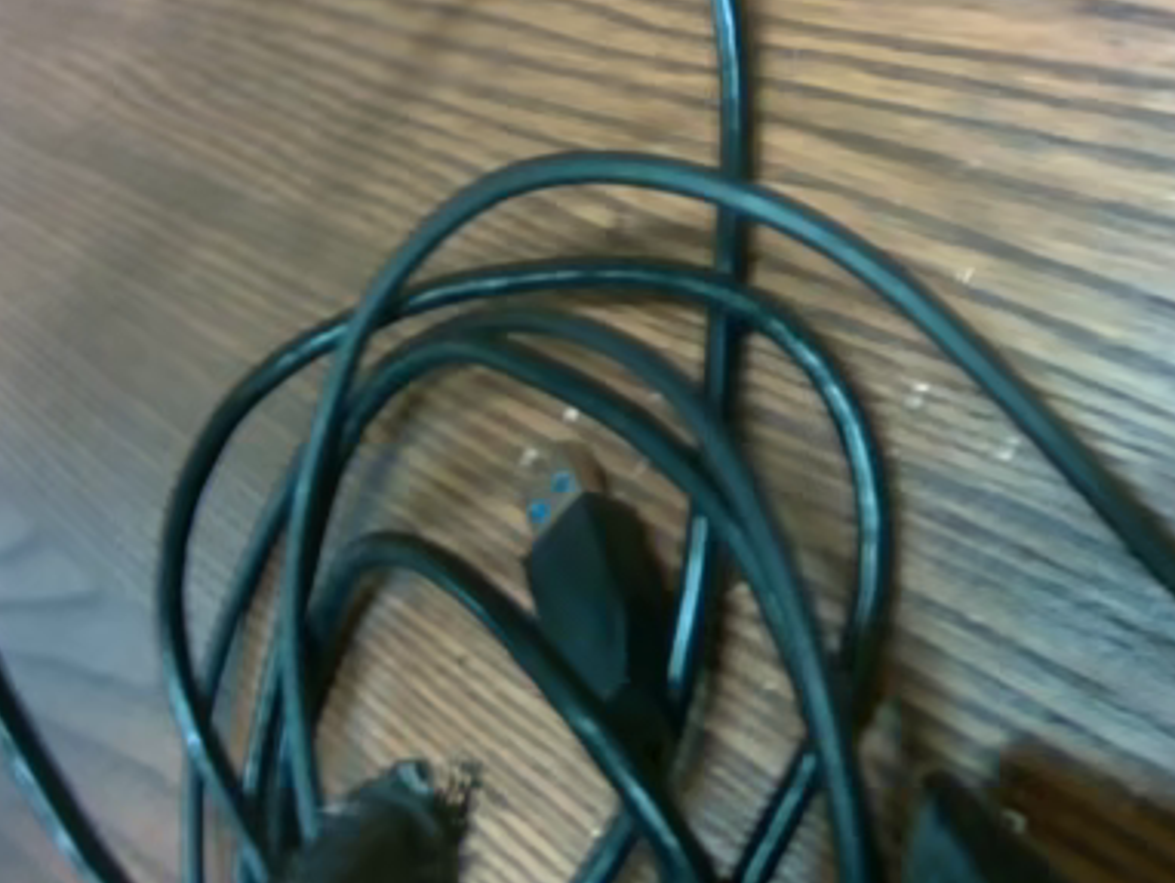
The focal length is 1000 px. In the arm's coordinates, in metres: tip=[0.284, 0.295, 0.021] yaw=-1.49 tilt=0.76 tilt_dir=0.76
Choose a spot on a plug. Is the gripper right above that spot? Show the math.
Plug: pixel (598, 583)
Spot straight below the gripper: (816, 770)
Offset right in the image ≈ -0.028 m
Offset up in the image ≈ 0.022 m
Image right, in the arm's axes = (cos(yaw), sin(yaw)) = (cos(-1.49), sin(-1.49)) = (0.081, -0.997)
Image up, in the arm's axes = (-sin(yaw), cos(yaw)) = (0.997, 0.081)
Move = offset right × image right + offset up × image up = -0.028 × (0.081, -0.997) + 0.022 × (0.997, 0.081) = (0.020, 0.030) m
Target = tip + move = (0.284, 0.295) + (0.020, 0.030) = (0.304, 0.325) m
Length of the move = √(0.020² + 0.030²) = 0.036 m
Lined up (within 0.02 m)? 0.036 ≥ 0.02, so no
